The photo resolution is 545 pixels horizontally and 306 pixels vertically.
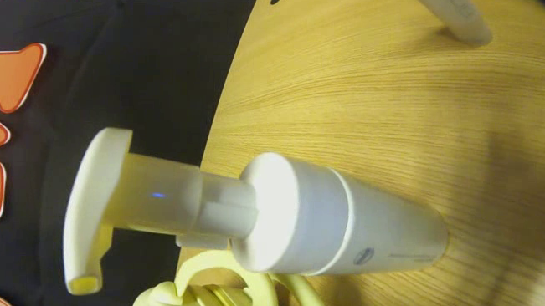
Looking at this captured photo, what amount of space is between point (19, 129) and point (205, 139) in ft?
1.371

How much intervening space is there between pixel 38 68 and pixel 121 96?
0.195 metres

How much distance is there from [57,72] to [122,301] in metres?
0.629

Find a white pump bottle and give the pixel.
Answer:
(308, 218)

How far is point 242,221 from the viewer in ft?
0.316

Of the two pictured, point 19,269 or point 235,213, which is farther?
point 19,269

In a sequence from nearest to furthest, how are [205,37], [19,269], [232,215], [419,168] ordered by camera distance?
[232,215]
[419,168]
[19,269]
[205,37]

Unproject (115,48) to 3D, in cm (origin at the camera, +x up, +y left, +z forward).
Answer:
(26.5, 30.0, 44.4)

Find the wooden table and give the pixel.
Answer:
[458, 143]

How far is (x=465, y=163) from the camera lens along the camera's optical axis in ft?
0.568

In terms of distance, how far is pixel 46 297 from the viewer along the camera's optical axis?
35.9 cm

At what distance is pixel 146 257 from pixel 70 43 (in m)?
0.581

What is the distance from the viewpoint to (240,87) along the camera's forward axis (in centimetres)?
57.4

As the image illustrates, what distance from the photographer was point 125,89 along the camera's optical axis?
0.472 meters

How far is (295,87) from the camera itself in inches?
16.16

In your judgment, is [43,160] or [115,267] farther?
[115,267]

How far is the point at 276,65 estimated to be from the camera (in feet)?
1.563

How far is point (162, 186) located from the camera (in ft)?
0.266

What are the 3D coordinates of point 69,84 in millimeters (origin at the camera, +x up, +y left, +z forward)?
(179, 365, 389)
